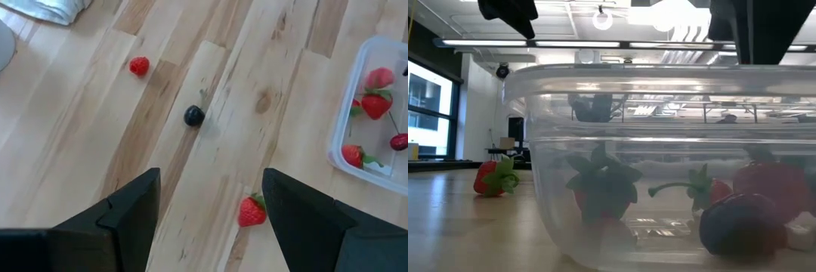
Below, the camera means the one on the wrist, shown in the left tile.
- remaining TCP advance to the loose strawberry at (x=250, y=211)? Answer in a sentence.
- The gripper's remaining advance to be level with the loose strawberry at (x=250, y=211) is 13.0 cm.
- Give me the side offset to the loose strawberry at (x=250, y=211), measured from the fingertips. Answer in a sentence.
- Taken left-right from the claw, the loose strawberry at (x=250, y=211) is located 5.2 cm to the right.
